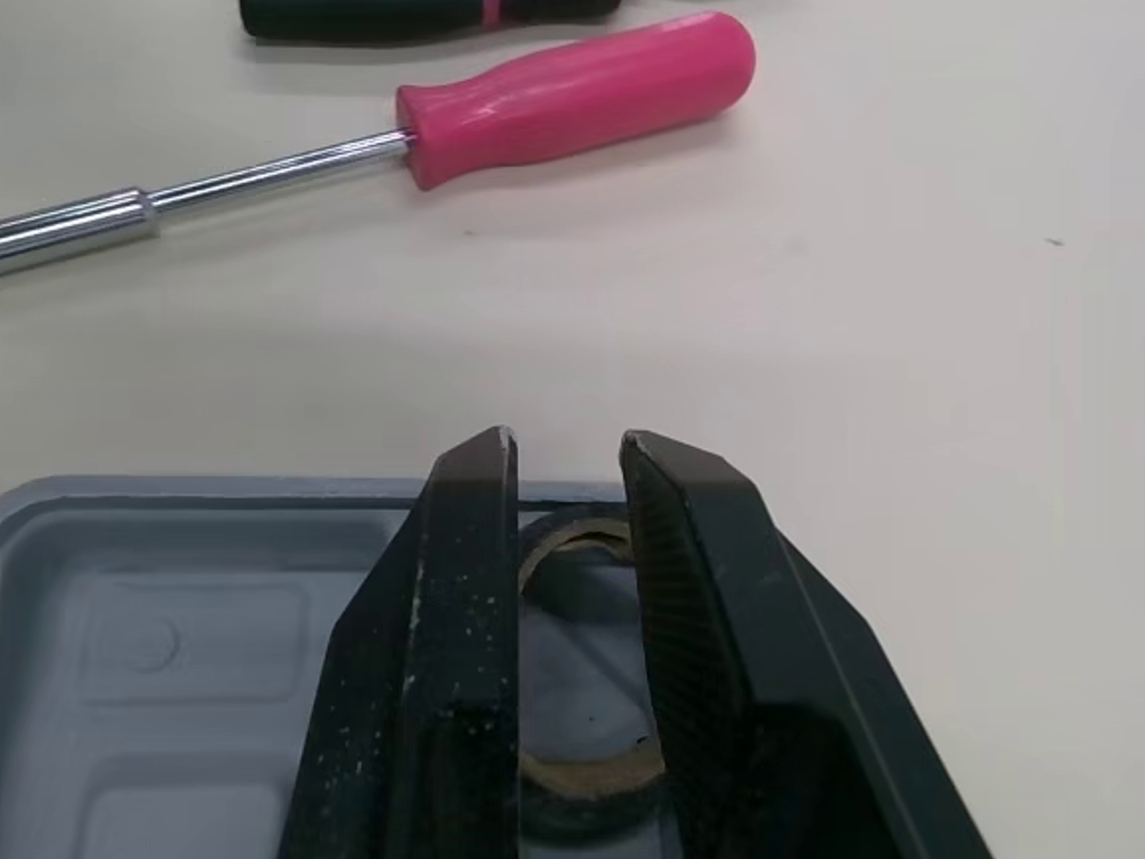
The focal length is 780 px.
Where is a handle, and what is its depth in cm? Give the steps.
Position in the image: (556, 102)
Endpoints: (567, 46), (591, 145)
Size in the image = sqrt((591 - 567)**2 + (145 - 46)**2) = 102 px
True size ~ 2.2 cm
Depth = focal length * true size / size in the image = 780 * 2.2 / 102 = 16.8 cm
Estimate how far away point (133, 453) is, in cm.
13.9
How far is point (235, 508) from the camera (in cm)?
11.7
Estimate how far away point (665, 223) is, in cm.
17.8
